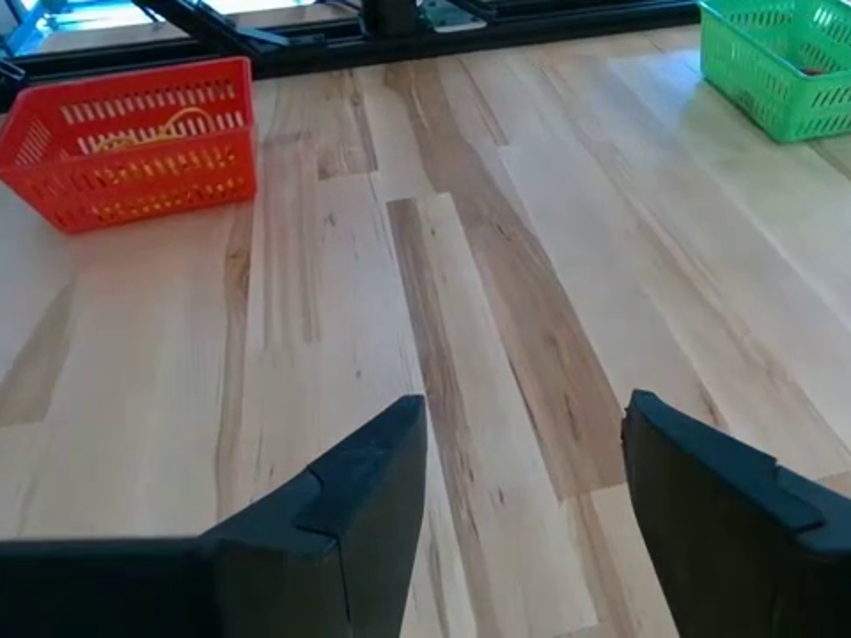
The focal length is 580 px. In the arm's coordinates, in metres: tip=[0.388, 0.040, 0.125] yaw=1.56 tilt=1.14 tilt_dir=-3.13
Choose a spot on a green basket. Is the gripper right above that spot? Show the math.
Green basket: at (779, 61)
Where the gripper would land: (524, 636)
Gap right in the picture ≈ 0.195 m
Gap up in the picture ≈ 0.341 m
Picture right, in the arm's axes = (cos(yaw), sin(yaw)) = (cos(1.56), sin(1.56)) = (0.011, 1.000)
Picture up, in the arm's axes = (-sin(yaw), cos(yaw)) = (-1.000, 0.011)
Move = gap right × picture right + gap up × picture up = 0.195 × (0.011, 1.000) + 0.341 × (-1.000, 0.011) = (-0.339, 0.199) m
Goal = tip + move = (0.388, 0.040) + (-0.339, 0.199) = (0.049, 0.239) m
Distance to move = √((-0.339)² + 0.199²) = 0.393 m
Lined up (within 0.02 m)? 0.393 ≥ 0.02, so no
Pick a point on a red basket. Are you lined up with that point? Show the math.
Red basket: at (121, 149)
Where the gripper would land: (524, 636)
Gap right in the picture ≈ -0.224 m
Gap up in the picture ≈ 0.246 m
Picture right, in the arm's axes = (cos(yaw), sin(yaw)) = (cos(1.56), sin(1.56)) = (0.011, 1.000)
Picture up, in the arm's axes = (-sin(yaw), cos(yaw)) = (-1.000, 0.011)
Move = gap right × picture right + gap up × picture up = -0.224 × (0.011, 1.000) + 0.246 × (-1.000, 0.011) = (-0.248, -0.221) m
Goal = tip + move = (0.388, 0.040) + (-0.248, -0.221) = (0.140, -0.181) m
Distance to move = √((-0.248)² + (-0.221)²) = 0.332 m
Lined up (within 0.02 m)? 0.332 ≥ 0.02, so no
